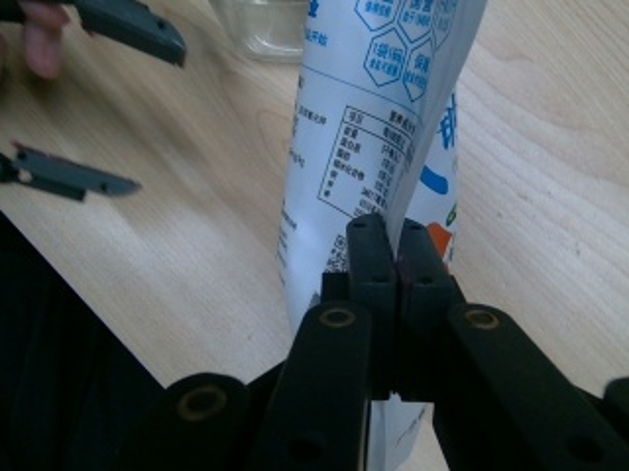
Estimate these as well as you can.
The spot at 244,322 appears at a camera distance of 23.3 centimeters.
The camera is separated from the spot at 388,377 by 8.3 centimeters.
Comparing how far the spot at 360,199 and the spot at 488,436 are from the camera, the nearer is the spot at 488,436.
